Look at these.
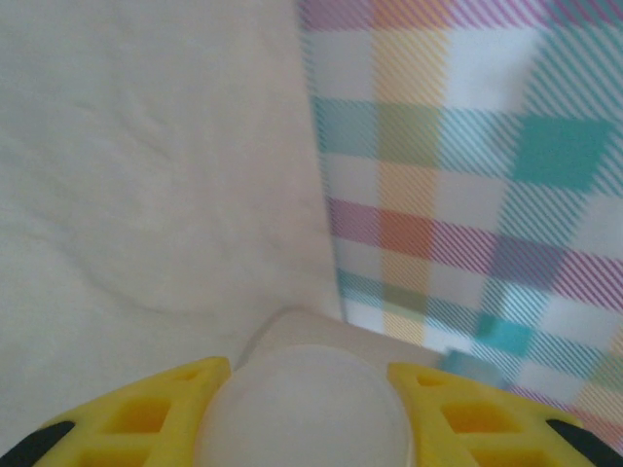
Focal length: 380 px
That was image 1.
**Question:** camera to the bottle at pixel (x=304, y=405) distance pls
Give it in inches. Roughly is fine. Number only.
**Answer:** 3

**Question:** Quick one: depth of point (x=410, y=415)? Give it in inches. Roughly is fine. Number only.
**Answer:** 3

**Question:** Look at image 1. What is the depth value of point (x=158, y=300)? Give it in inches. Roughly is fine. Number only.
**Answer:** 15

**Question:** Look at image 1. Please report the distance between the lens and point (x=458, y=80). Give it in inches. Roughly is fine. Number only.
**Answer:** 17

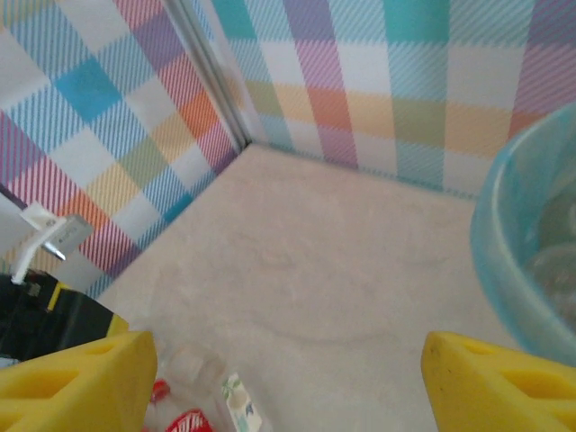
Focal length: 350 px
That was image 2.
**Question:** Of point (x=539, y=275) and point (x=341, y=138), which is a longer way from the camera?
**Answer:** point (x=341, y=138)

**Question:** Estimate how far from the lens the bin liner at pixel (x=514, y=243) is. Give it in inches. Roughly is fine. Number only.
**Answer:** 8

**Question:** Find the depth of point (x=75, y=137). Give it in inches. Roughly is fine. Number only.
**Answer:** 25

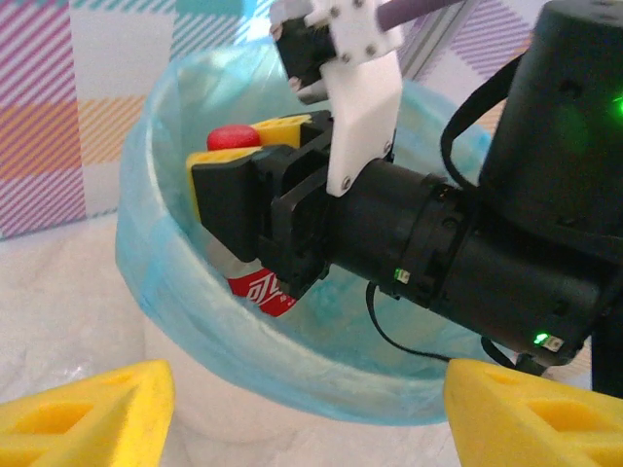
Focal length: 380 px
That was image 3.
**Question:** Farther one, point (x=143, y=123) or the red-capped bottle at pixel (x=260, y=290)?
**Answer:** red-capped bottle at pixel (x=260, y=290)

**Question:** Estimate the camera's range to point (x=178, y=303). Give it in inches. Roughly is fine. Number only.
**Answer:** 7

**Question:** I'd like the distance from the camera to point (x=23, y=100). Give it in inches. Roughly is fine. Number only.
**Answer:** 13

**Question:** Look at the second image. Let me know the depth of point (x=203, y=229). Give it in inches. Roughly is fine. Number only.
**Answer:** 29

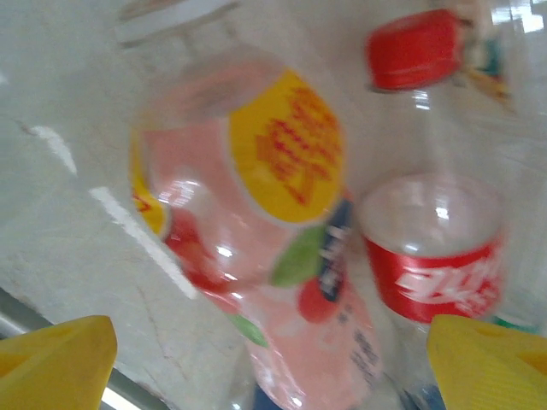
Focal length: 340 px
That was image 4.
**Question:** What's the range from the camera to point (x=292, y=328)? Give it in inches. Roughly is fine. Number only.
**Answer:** 5

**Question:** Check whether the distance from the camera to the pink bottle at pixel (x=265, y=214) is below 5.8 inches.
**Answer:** Yes.

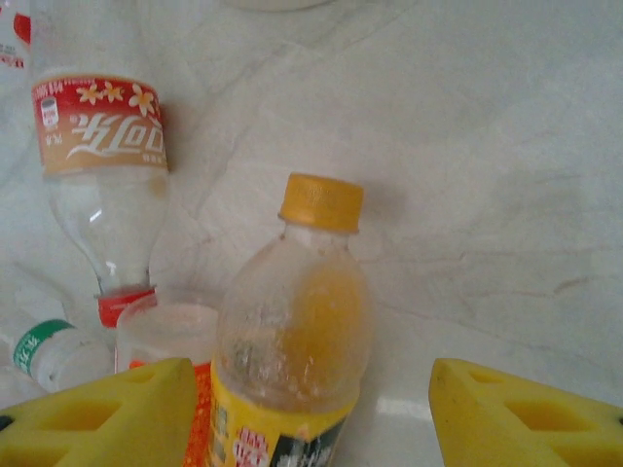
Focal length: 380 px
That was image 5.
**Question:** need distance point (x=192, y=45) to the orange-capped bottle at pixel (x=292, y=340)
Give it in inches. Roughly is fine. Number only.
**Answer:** 7

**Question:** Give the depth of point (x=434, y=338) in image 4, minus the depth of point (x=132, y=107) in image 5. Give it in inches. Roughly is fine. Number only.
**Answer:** -4

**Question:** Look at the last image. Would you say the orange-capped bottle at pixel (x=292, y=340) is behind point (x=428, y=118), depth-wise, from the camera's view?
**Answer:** No.

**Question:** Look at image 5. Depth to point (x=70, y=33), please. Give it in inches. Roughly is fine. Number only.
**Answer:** 11

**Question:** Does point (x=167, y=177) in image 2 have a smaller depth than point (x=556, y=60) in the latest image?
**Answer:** No.

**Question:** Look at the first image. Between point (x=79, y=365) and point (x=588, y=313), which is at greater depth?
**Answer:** point (x=588, y=313)

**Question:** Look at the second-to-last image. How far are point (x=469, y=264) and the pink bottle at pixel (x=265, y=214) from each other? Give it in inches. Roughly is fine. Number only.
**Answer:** 4

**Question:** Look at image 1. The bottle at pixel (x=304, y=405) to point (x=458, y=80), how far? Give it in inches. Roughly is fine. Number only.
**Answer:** 18

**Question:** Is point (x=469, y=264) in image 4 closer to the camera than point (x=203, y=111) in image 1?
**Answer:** Yes.

